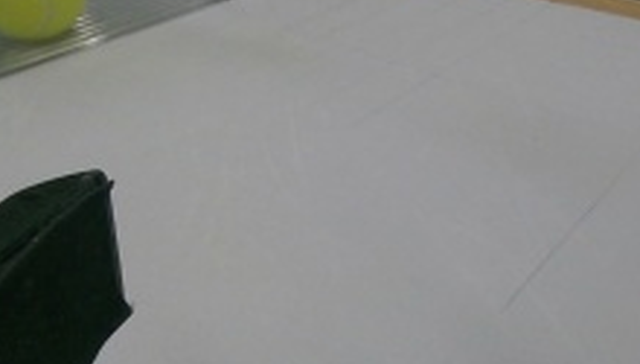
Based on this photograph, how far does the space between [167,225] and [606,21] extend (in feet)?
1.046

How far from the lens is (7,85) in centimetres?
37.2

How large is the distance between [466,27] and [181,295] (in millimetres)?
274

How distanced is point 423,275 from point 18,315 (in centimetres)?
16.8

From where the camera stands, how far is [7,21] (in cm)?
37.0

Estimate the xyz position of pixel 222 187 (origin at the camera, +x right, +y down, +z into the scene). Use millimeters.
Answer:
(-41, 2, 274)

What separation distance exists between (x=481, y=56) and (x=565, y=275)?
0.189m

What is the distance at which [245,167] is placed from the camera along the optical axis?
287mm

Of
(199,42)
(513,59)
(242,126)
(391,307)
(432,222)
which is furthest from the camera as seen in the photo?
(199,42)

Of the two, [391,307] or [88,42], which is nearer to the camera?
[391,307]

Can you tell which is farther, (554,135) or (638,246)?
(554,135)

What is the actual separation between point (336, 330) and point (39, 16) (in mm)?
284

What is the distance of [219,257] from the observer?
0.238 meters

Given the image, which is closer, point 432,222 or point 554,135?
point 432,222

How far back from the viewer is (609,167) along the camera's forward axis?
0.269 meters

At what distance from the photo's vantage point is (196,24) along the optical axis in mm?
436

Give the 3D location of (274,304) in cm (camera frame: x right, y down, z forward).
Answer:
(-1.5, 4.1, 21.6)

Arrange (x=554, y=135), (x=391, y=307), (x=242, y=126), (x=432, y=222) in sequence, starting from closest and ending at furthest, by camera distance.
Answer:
(x=391, y=307) → (x=432, y=222) → (x=554, y=135) → (x=242, y=126)

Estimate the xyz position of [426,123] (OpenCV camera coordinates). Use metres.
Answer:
(0.053, -0.029, 0.308)

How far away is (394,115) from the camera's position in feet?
1.042

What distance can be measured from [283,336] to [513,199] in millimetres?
112

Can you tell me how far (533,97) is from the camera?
1.064 feet

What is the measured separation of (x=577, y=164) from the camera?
0.892 feet
